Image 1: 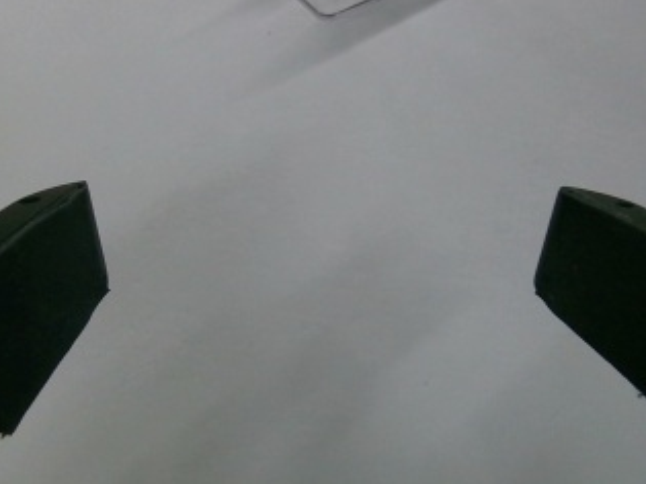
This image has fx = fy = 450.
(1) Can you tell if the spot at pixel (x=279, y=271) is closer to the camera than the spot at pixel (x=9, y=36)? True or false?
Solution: True.
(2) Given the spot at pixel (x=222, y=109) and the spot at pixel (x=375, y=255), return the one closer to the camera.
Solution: The spot at pixel (x=375, y=255).
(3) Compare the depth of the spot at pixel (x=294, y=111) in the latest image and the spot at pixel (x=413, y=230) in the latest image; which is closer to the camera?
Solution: The spot at pixel (x=413, y=230) in the latest image.
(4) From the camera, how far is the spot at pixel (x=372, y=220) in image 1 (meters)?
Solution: 0.20 m.
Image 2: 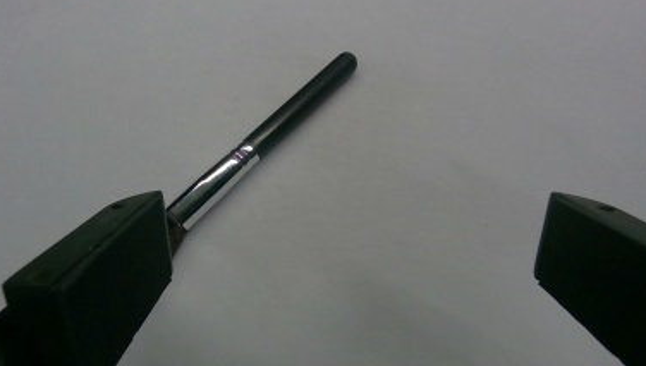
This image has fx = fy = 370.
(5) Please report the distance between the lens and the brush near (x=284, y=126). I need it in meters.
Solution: 0.18 m.
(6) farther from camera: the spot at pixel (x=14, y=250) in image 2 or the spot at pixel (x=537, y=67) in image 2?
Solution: The spot at pixel (x=537, y=67) in image 2.
